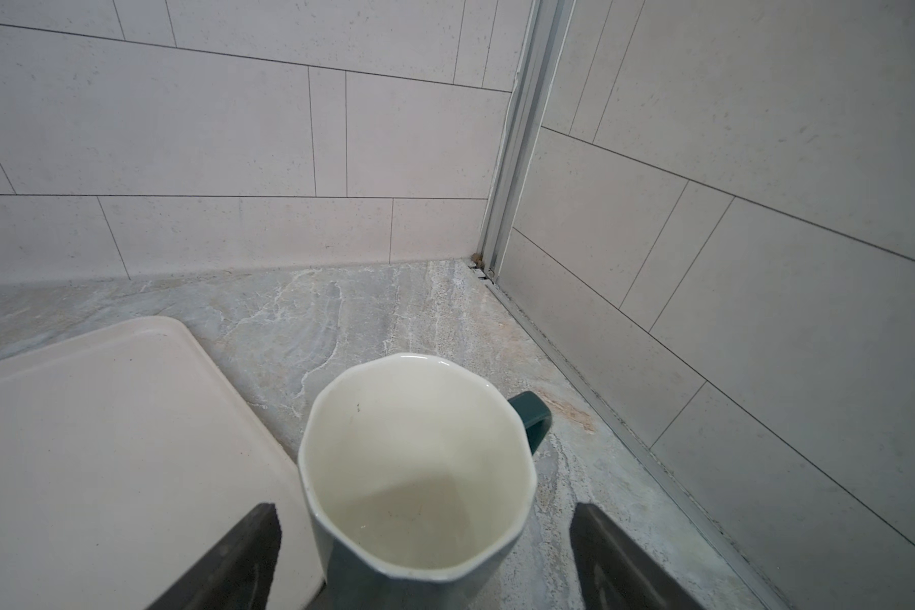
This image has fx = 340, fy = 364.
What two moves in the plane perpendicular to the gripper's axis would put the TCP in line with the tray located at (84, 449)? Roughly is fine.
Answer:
Left 23 cm / down 8 cm.
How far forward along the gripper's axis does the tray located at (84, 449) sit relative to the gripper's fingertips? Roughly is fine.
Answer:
10 cm.
